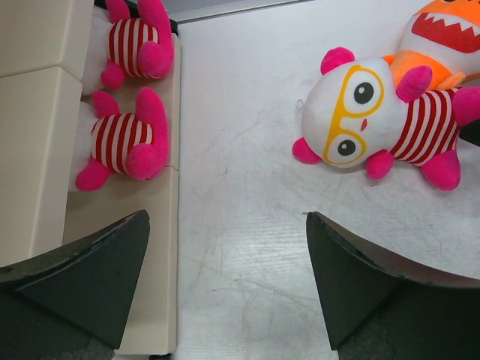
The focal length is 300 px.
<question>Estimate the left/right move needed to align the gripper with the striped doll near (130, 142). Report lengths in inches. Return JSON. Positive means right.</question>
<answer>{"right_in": -4.9}</answer>
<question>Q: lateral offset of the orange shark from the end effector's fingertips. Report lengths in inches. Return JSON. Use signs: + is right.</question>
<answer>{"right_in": 9.2}</answer>
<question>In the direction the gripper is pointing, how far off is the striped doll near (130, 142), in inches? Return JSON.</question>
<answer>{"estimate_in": 6.9}</answer>
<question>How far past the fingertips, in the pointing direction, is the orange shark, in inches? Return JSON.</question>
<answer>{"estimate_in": 10.3}</answer>
